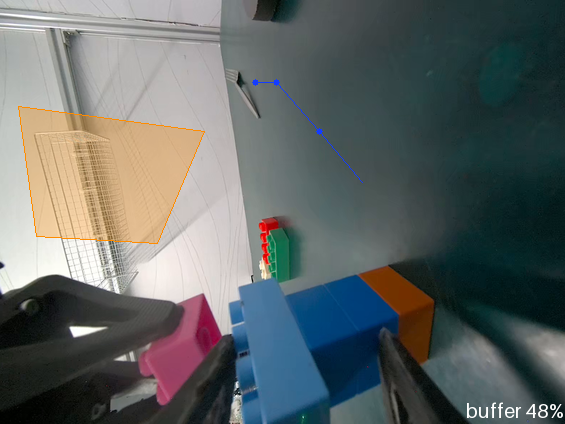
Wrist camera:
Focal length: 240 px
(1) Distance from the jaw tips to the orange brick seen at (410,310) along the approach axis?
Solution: Something like 10 millimeters.
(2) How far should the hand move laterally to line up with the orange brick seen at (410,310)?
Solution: Best guess: 45 millimeters to the right.
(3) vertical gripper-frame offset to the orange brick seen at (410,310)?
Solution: I'd say 11 millimeters up.
